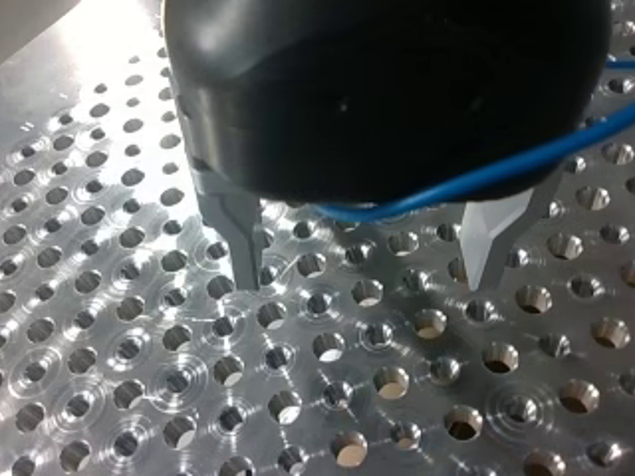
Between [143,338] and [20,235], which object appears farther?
[20,235]

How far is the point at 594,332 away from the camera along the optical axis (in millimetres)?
157

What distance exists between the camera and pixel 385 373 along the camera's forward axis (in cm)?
15.8

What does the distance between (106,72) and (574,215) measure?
0.196m

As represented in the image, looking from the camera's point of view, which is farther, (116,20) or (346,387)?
(116,20)

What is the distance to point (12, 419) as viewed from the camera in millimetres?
168

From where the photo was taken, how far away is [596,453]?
13.8 centimetres

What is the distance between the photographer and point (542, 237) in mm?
174

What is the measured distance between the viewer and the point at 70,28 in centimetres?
28.8

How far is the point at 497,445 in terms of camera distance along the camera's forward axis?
14.2 centimetres

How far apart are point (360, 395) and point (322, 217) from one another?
6.1cm

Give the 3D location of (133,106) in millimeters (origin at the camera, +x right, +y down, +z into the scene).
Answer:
(-73, -53, 244)

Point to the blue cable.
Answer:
(505, 169)

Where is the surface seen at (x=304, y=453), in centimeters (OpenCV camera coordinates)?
(-0.3, 5.4, 14.8)

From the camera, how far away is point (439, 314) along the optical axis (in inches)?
6.51

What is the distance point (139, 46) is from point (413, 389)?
0.197m

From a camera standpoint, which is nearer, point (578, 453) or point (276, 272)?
point (578, 453)

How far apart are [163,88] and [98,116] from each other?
0.093 ft
